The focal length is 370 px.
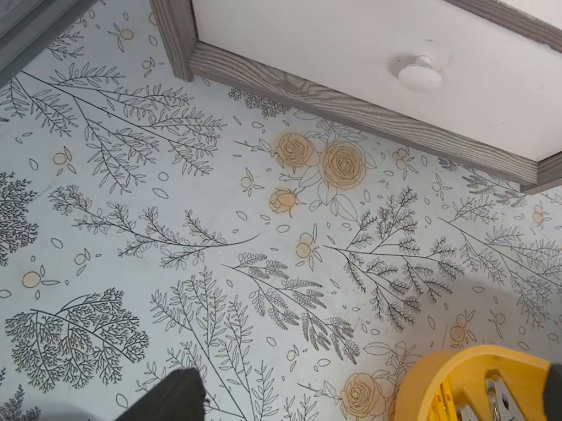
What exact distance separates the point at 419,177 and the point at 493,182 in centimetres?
7.5

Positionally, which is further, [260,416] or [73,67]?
[73,67]

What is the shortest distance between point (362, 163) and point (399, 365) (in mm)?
147

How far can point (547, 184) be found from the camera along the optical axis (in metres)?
0.276

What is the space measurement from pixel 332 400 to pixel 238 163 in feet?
0.560

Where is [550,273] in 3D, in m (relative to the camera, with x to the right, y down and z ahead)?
(0.240, 0.055, 0.295)

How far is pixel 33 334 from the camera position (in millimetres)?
264

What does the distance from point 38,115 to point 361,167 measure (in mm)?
222

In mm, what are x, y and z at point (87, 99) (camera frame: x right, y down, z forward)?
(-127, -73, 288)

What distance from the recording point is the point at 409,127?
0.921 ft

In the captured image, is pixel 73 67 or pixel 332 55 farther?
pixel 73 67

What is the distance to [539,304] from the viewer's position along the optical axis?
0.950 ft

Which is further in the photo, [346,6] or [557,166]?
[557,166]

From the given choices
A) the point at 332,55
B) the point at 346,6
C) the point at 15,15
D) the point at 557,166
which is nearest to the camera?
the point at 346,6

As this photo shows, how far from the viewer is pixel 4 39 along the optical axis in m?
0.309

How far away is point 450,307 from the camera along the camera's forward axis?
0.931 feet

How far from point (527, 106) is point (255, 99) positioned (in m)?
0.201

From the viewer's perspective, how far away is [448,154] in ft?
0.933

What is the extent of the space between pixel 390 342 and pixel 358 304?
0.035 metres

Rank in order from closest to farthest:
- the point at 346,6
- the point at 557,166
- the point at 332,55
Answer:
the point at 346,6 → the point at 332,55 → the point at 557,166

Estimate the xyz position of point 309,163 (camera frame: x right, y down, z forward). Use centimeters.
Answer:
(2.4, -3.5, 29.4)

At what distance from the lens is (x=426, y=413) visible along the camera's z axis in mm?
214

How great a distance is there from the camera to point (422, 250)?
290 mm
